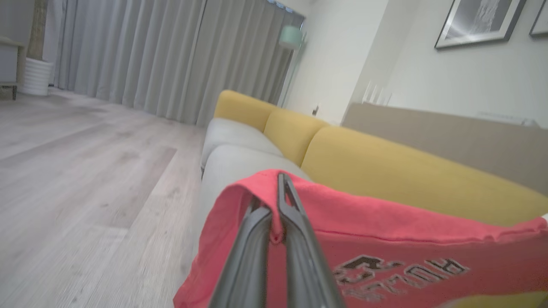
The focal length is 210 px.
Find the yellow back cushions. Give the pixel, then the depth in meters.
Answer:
(385, 171), 0.826 meters

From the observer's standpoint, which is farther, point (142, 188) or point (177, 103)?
point (177, 103)

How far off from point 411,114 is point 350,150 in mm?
431

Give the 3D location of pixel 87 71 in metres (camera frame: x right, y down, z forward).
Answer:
(-2.437, -1.226, 2.600)

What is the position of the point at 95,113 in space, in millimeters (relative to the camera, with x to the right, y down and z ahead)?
(-1896, -558, 2150)

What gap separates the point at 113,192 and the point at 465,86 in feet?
6.463

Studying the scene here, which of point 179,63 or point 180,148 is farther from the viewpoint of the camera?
point 179,63

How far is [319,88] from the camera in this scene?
7.198 feet

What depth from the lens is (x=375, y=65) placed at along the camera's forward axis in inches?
63.81

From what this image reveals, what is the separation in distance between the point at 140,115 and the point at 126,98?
0.388 meters

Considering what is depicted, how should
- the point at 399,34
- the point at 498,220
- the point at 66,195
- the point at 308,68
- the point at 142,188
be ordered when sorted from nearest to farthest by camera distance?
the point at 498,220, the point at 66,195, the point at 142,188, the point at 399,34, the point at 308,68

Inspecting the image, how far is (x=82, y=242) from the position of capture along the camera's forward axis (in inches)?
27.60

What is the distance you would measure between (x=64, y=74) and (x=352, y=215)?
3.786 metres

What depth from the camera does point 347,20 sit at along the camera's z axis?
6.575 ft

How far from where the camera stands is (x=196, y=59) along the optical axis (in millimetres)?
2909

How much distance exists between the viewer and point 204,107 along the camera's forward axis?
3.125 m

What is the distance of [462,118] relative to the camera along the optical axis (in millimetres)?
885

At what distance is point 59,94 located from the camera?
7.650 ft

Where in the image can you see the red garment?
(385, 231)
